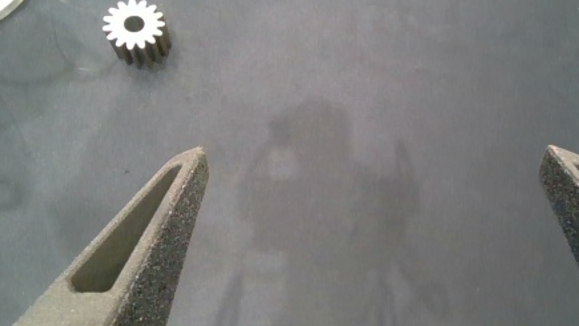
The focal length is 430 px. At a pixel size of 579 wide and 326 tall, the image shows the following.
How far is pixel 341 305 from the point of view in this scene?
295 millimetres

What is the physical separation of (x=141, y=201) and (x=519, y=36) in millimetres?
389

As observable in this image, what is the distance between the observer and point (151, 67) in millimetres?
347

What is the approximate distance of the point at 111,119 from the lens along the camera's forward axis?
0.331 metres

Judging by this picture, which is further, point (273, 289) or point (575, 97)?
point (575, 97)

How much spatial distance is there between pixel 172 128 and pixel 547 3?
14.16 inches

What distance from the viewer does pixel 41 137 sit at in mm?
324

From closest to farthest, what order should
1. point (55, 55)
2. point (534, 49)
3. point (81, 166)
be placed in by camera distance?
point (81, 166) → point (55, 55) → point (534, 49)

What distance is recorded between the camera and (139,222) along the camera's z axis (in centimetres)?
9.8

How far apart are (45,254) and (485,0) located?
41.0 cm

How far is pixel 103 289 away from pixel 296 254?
226 mm

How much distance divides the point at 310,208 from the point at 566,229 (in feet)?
0.724

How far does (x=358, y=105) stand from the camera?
0.346 meters

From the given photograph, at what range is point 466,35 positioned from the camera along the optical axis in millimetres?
374

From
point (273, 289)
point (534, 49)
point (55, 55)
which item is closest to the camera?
point (273, 289)

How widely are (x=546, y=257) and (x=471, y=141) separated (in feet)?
0.352

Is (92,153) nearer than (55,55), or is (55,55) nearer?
(92,153)

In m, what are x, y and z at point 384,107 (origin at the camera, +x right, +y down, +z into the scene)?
(0.077, -0.045, 0.347)

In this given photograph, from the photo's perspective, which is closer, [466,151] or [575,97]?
[466,151]

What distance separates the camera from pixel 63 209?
0.308m

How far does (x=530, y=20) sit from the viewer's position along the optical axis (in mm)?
384

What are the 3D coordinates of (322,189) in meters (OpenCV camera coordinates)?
(0.026, 0.020, 0.322)

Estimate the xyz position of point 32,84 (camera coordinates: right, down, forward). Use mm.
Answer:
(-186, -57, 337)
